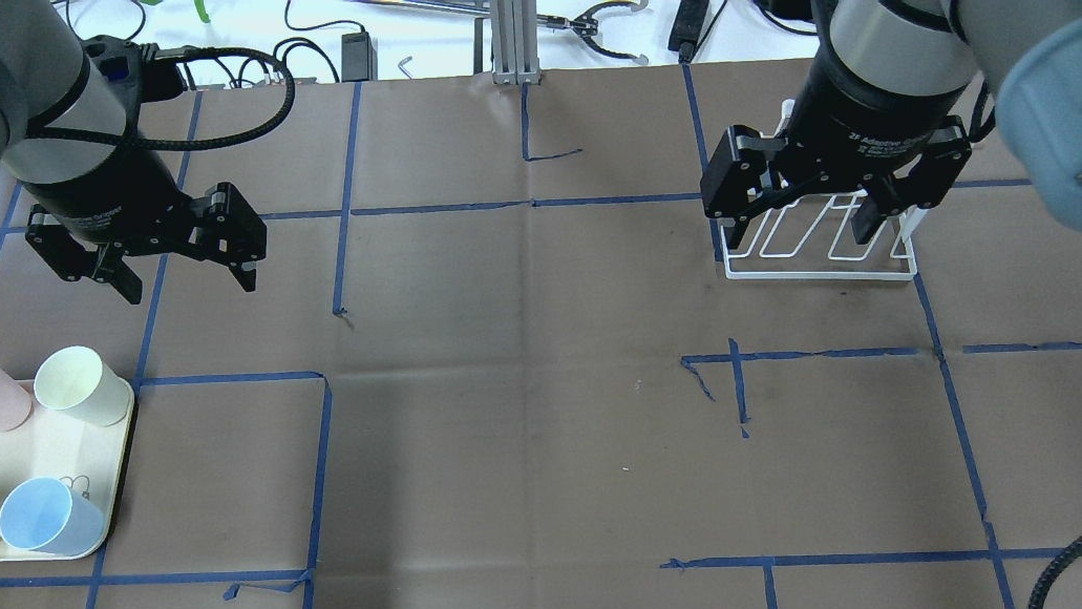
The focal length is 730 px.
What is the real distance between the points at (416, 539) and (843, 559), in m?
0.456
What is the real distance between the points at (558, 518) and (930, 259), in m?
0.567
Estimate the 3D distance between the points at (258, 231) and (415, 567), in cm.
41.2
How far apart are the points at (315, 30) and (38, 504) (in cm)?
88.2
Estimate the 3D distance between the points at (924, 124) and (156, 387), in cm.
84.8
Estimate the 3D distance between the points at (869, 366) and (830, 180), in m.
0.493
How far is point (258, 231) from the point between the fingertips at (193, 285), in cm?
8.8
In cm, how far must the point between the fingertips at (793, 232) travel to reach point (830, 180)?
9.1
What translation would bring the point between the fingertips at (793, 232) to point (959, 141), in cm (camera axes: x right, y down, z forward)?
5.9, -3.4, -9.9
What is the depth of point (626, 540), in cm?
79.4
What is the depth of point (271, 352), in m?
0.909
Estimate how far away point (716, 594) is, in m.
0.766
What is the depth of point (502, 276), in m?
0.940
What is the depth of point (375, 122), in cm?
105.2
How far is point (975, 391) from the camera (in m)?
0.840
